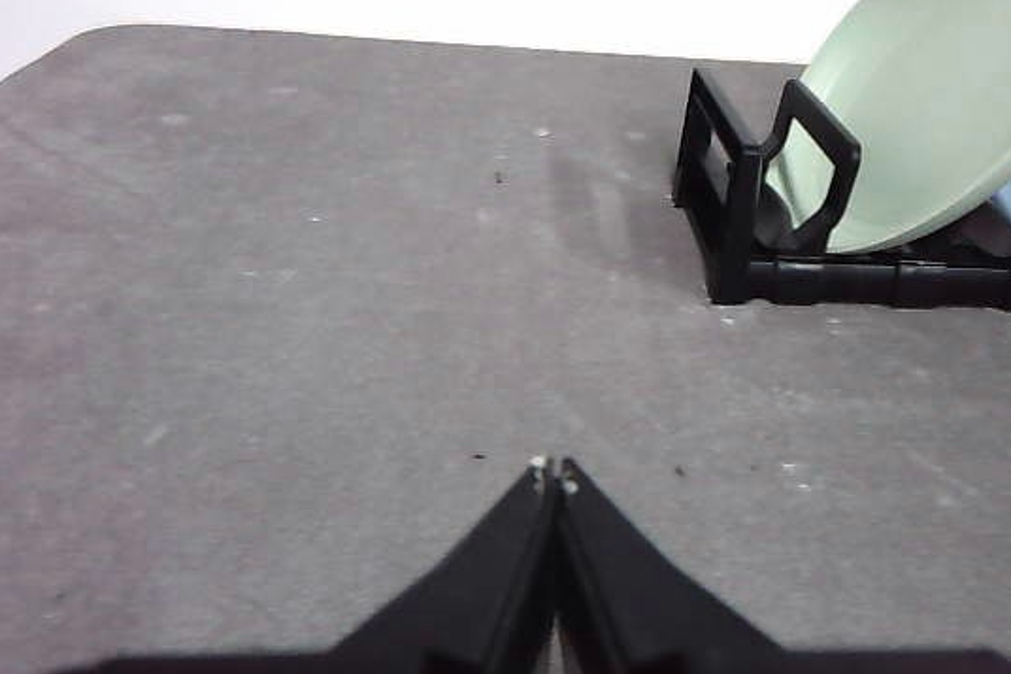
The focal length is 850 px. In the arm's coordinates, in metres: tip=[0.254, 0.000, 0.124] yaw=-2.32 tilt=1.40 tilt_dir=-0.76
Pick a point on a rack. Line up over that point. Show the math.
Rack: at (766, 219)
Spot straight below the gripper: below the image
Error right in the image ≈ 0.112 m
Error up in the image ≈ 0.292 m
Image right, in the arm's axes = (cos(yaw), sin(yaw)) = (cos(-2.32), sin(-2.32)) = (-0.681, -0.732)
Image up, in the arm's axes = (-sin(yaw), cos(yaw)) = (0.732, -0.681)
Move = error right × image right + error up × image up = 0.112 × (-0.681, -0.732) + 0.292 × (0.732, -0.681) = (0.137, -0.281) m
Target = tip + move = (0.254, 0.000) + (0.137, -0.281) = (0.391, -0.281) m
Length of the move = √(0.137² + (-0.281)²) = 0.313 m
Already lined up (within 0.02 m)? 0.313 ≥ 0.02, so no
